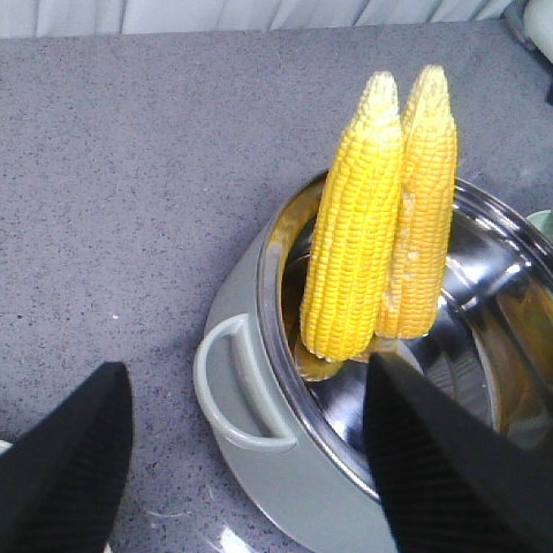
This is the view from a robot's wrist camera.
The distance from the camera to the pot is forty centimetres.
The left/right gap between the gripper fingers and the pot measures twenty centimetres right.
